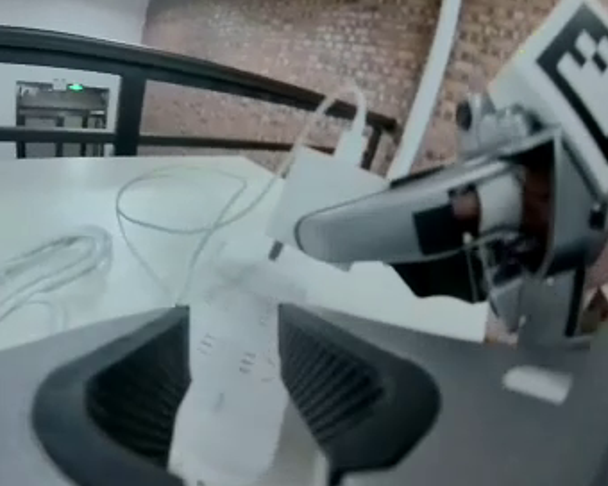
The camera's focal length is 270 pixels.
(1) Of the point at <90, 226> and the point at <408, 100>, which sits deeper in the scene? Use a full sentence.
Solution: Checking the point at <90, 226> against the point at <408, 100>, the farther from the camera turns out to be the point at <408, 100>.
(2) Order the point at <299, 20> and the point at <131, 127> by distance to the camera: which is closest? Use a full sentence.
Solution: Between the point at <299, 20> and the point at <131, 127>, the one that comes first in depth is the point at <131, 127>.
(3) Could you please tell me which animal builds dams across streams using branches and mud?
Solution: The beaver
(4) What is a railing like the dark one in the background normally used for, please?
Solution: Keeping people from falling
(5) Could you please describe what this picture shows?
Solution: A gripper with two black, ridged fingers holds a white power strip near a white table with loose cables, while another robotic gripper holds a white plug-like block, with a dark railing and a brick wall behind.
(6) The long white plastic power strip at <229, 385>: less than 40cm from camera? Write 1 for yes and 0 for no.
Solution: 1
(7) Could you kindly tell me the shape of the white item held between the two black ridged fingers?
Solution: Long and narrow
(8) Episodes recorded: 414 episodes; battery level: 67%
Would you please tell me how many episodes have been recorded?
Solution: 414 episodes have been recorded.
